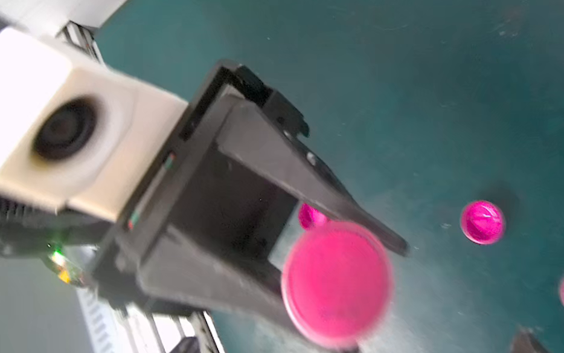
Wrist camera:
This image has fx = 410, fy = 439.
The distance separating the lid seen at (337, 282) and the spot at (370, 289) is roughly 10 mm.
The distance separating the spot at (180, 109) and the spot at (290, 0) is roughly 353 mm.
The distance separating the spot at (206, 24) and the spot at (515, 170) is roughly 410 mm.
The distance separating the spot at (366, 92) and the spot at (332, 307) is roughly 327 mm.
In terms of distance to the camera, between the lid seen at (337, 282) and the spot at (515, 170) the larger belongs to the spot at (515, 170).
